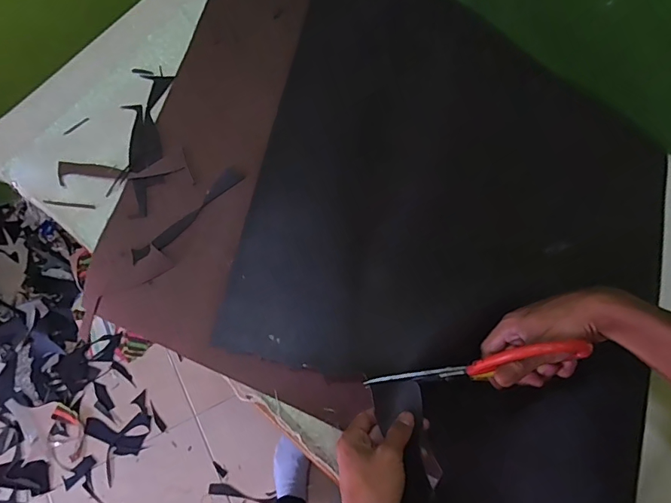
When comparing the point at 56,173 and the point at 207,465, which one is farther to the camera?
the point at 207,465

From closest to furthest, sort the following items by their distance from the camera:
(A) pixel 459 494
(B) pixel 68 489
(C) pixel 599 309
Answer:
(C) pixel 599 309
(A) pixel 459 494
(B) pixel 68 489

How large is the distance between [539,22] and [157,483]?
171.6 centimetres

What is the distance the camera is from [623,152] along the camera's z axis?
0.599 meters

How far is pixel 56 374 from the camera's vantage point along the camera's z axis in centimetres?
118.9

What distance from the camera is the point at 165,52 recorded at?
0.621 m

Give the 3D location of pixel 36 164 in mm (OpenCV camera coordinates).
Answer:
(-384, -112, 563)

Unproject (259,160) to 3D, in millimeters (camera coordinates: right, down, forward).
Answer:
(-99, -116, 578)

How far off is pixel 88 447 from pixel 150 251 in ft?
2.982

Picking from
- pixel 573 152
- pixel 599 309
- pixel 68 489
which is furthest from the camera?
pixel 68 489

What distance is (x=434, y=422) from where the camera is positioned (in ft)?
1.762

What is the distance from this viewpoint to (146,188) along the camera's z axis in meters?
0.570

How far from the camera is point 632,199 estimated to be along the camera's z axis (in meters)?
0.589

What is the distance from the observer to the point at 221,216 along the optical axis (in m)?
0.561

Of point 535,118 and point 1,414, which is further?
point 1,414

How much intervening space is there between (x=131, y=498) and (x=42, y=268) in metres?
0.677

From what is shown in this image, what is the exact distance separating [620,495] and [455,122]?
50.2cm

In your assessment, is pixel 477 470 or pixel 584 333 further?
pixel 477 470

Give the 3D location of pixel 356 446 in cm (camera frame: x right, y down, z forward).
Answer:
(1.9, 18.2, 42.6)

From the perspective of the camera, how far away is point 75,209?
0.555 meters

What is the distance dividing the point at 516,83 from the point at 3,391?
139.2 centimetres

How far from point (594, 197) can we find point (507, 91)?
0.576 ft

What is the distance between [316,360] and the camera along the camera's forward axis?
0.518 m
